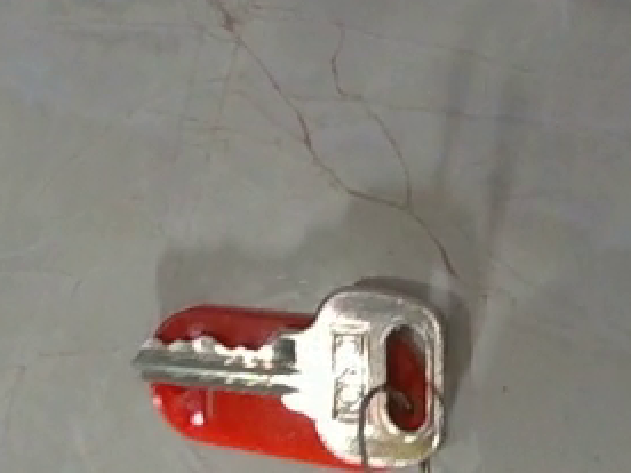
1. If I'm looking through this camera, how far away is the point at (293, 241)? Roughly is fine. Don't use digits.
fourteen centimetres
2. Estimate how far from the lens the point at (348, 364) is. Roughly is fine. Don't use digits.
thirteen centimetres
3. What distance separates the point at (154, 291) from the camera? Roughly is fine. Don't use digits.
fifteen centimetres
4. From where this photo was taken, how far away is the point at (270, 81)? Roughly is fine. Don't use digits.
fourteen centimetres
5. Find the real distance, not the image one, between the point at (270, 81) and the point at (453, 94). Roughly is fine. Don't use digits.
three centimetres
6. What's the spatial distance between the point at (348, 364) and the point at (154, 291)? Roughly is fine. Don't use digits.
four centimetres
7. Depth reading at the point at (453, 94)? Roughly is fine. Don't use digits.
twelve centimetres
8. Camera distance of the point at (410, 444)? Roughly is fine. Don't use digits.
thirteen centimetres
